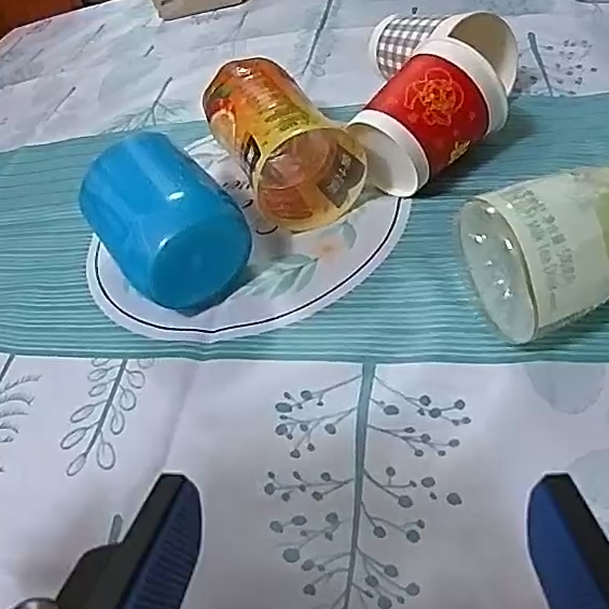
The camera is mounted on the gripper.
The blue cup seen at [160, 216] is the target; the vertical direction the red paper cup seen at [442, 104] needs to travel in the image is down.
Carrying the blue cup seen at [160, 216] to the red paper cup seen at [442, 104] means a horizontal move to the right in the frame.
